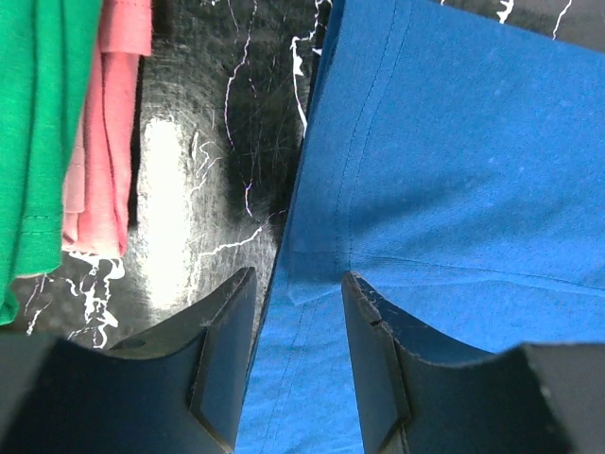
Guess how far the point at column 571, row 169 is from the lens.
7.1 inches
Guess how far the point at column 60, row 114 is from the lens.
4.3 inches
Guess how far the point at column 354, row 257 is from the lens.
6.8 inches
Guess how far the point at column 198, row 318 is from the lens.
3.5 inches
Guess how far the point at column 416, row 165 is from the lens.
6.6 inches
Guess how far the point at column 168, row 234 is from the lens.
6.6 inches
